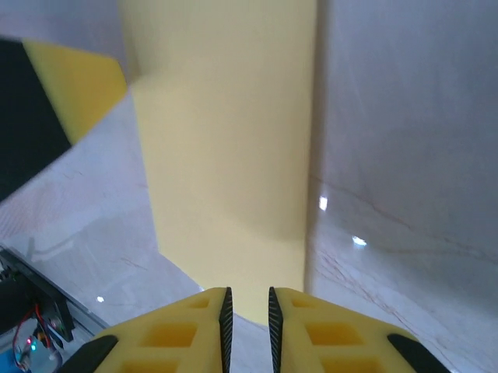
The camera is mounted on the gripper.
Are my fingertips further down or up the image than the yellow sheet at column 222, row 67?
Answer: down
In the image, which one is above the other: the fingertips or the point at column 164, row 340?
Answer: the fingertips
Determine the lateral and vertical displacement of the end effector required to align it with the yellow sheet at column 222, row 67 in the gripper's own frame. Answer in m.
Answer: left by 0.01 m / up by 0.06 m
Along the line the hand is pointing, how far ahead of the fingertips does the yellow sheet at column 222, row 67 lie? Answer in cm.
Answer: roughly 5 cm
